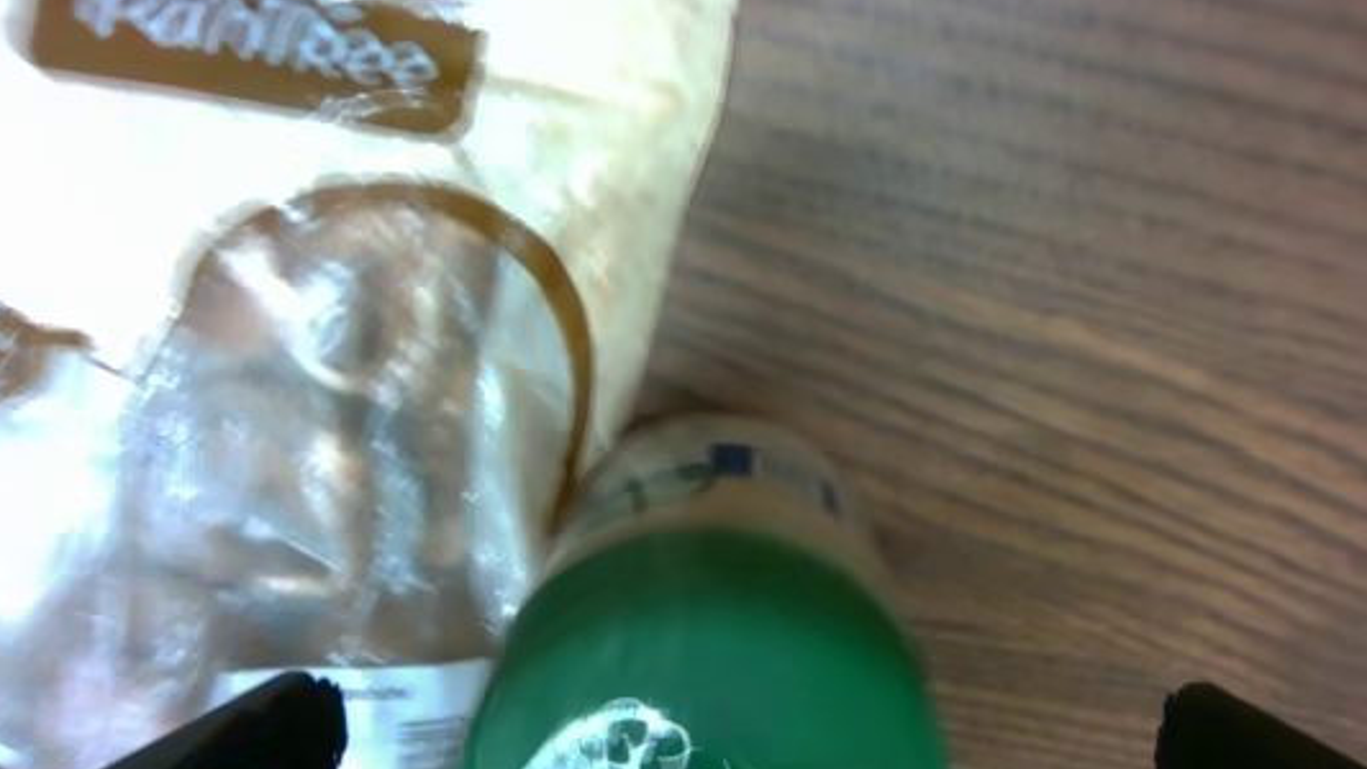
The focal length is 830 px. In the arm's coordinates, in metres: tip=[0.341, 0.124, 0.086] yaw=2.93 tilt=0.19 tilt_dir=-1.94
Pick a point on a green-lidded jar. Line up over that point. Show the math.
Green-lidded jar: at (706, 744)
Spot straight below the gripper: (762, 722)
Error right in the image ~ -0.007 m
Error up in the image ~ 0.000 m
Image right, in the arm's axes = (cos(yaw), sin(yaw)) = (cos(2.93), sin(2.93)) = (-0.978, 0.210)
Image up, in the arm's axes = (-sin(yaw), cos(yaw)) = (-0.210, -0.978)
Move = error right * image right + error up * image up = -0.007 * (-0.978, 0.210) + 0.000 * (-0.210, -0.978) = (0.007, -0.001) m
Target = tip + move = (0.341, 0.124) + (0.007, -0.001) = (0.348, 0.123) m
Length of the move = sqrt(0.007**2 + (-0.001)**2) = 0.007 m
Lined up already (within 0.02 m)? 0.007 < 0.02, so yes
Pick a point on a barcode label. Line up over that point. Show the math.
Barcode label: at (427, 739)
Spot straight below the gripper: (762, 722)
Error right in the image ~ -0.067 m
Error up in the image ~ -0.047 m
Image right, in the arm's axes = (cos(yaw), sin(yaw)) = (cos(2.93), sin(2.93)) = (-0.978, 0.210)
Image up, in the arm's axes = (-sin(yaw), cos(yaw)) = (-0.210, -0.978)
Move = error right * image right + error up * image up = -0.067 * (-0.978, 0.210) + (-0.047) * (-0.210, -0.978) = (0.075, 0.032) m
Target = tip + move = (0.341, 0.124) + (0.075, 0.032) = (0.416, 0.156) m
Length of the move = sqrt(0.075**2 + 0.032**2) = 0.082 m
Lined up already (within 0.02 m)? 0.082 >= 0.02, so no
